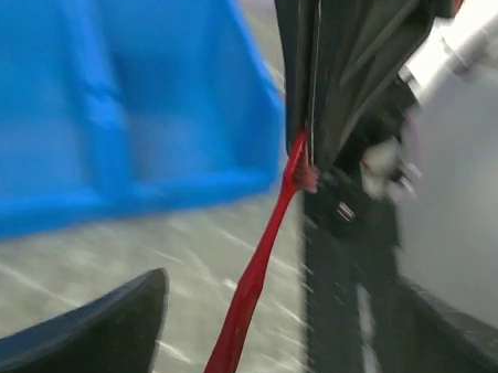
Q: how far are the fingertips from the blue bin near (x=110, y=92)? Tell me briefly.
Around 26.4 cm to the blue bin.
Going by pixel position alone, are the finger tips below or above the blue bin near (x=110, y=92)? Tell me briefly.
The finger tips appear below the blue bin near (x=110, y=92) in the camera image.
